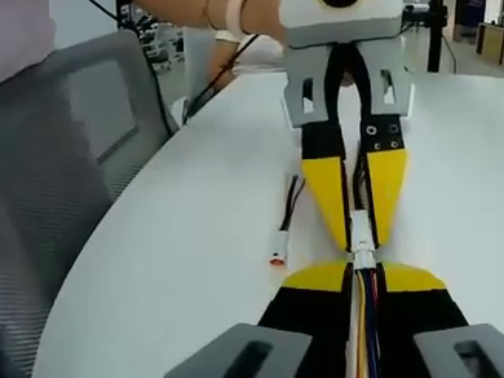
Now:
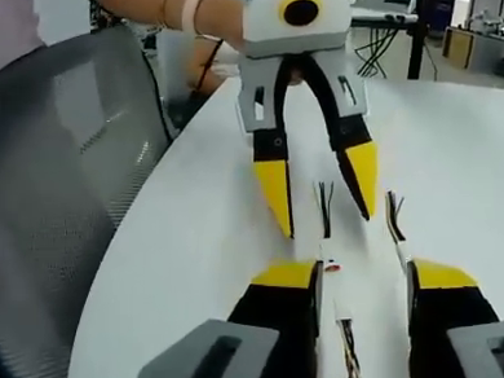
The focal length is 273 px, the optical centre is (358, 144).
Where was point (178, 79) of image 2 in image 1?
[202, 81]
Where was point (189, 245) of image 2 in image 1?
[161, 232]
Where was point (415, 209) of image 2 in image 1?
hidden
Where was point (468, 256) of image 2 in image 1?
[445, 268]
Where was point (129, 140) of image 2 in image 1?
[128, 136]
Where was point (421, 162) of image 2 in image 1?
[416, 157]
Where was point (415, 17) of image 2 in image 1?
[426, 6]
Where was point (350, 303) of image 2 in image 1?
hidden
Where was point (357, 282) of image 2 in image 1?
hidden
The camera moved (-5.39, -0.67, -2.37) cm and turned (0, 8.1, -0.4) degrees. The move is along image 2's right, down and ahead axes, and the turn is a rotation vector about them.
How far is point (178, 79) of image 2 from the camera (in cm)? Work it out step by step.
Match in image 1: (202, 81)
Lens distortion: too large to triangulate
Depth ≈ 86.1 cm
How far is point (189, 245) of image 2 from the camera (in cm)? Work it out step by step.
Match in image 1: (161, 232)
Lens distortion: too large to triangulate
Depth ≈ 17.1 cm
